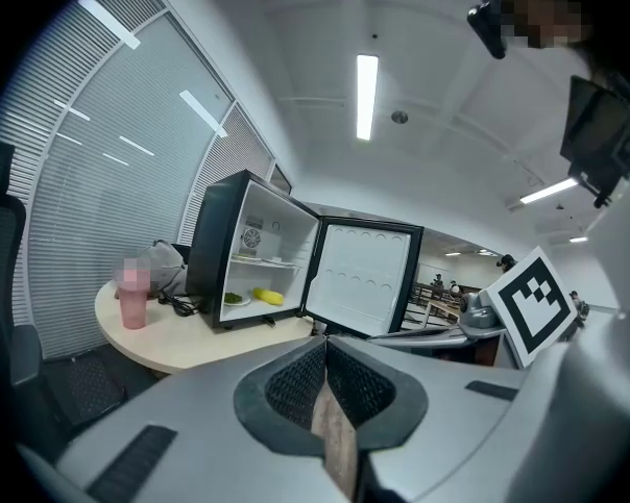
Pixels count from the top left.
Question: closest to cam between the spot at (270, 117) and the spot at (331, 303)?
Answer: The spot at (331, 303).

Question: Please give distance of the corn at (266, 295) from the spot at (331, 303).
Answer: 27.0 centimeters.

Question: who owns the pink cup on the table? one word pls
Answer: Unknown

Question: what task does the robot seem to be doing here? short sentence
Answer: It seems to be putting food into or taking it out of a small open fridge, though the photo doesn't show which.

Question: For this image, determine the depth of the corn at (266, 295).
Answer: 62.9 centimeters.

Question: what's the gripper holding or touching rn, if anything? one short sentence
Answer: The gripper doesn't appear to be holding anything.

